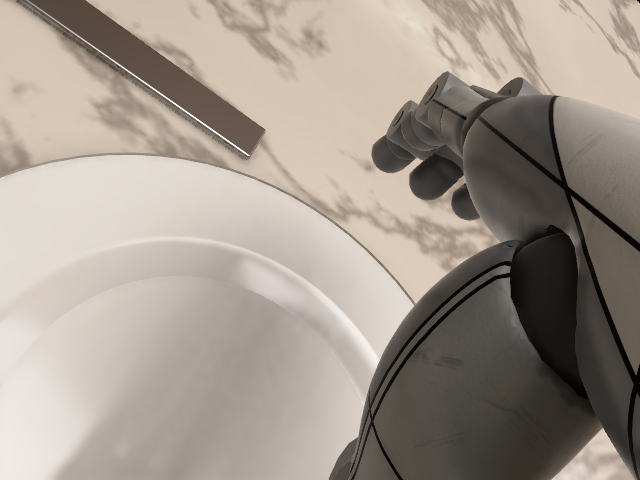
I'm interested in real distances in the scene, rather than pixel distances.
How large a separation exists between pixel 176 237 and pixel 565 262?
212 mm

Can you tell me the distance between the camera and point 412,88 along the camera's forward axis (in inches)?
18.41

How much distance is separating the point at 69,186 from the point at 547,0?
673 millimetres

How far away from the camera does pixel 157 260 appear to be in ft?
0.867

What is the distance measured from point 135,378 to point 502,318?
188 mm

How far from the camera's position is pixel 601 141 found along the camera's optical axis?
0.300 feet

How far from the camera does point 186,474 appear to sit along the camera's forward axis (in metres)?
0.231

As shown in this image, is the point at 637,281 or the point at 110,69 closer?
the point at 637,281

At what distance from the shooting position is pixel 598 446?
37.7 cm

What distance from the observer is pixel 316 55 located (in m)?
0.420

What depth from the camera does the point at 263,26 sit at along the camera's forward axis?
15.90 inches

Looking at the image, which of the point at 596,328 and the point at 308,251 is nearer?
the point at 596,328

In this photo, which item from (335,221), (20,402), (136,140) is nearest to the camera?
(20,402)

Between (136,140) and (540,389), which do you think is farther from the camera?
(136,140)

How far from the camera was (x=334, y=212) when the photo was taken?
35.3cm

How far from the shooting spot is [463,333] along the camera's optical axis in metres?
0.086

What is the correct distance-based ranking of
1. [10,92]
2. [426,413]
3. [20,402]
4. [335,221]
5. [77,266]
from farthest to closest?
[335,221]
[10,92]
[77,266]
[20,402]
[426,413]

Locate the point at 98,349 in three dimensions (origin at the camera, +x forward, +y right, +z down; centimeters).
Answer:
(23.6, -8.6, 4.3)

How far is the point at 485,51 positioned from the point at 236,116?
324 mm

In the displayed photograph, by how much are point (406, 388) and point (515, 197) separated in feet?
0.119

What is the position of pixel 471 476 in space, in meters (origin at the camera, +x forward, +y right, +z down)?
(0.088, 0.022, 0.034)

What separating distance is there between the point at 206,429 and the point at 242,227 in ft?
0.313

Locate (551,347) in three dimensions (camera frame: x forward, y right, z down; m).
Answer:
(0.081, 0.031, 0.014)
